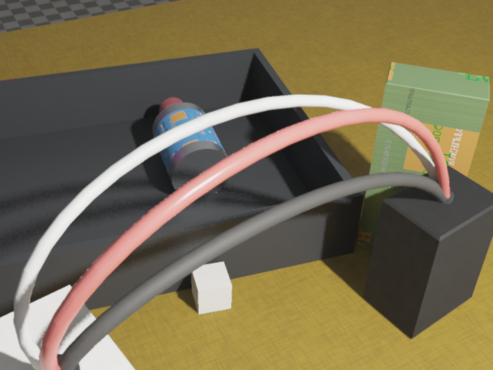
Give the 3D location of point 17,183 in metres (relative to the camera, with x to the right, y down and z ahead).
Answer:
(-0.250, -0.002, 0.762)

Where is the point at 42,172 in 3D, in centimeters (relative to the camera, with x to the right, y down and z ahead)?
(-22.7, -1.4, 77.8)

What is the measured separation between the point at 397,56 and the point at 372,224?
0.419 m

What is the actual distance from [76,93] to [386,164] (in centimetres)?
38.3

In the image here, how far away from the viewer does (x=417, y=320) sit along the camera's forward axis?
1.962 feet

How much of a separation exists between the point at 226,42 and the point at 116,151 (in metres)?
0.313

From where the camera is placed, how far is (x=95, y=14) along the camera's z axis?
2.946 meters

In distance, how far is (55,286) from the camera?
23.54 inches

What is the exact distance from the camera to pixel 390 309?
2.041 ft

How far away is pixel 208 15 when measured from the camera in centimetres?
111.1

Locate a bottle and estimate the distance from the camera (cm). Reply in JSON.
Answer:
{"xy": [189, 149], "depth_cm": 71.6}

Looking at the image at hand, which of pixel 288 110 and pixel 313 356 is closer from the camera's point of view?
pixel 313 356

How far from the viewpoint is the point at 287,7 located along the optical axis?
1.146m

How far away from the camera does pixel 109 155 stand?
807 millimetres

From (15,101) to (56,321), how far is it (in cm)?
54.0

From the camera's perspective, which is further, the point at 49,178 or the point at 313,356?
the point at 49,178

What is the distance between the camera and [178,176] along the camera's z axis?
2.378ft

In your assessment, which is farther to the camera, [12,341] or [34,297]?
[34,297]
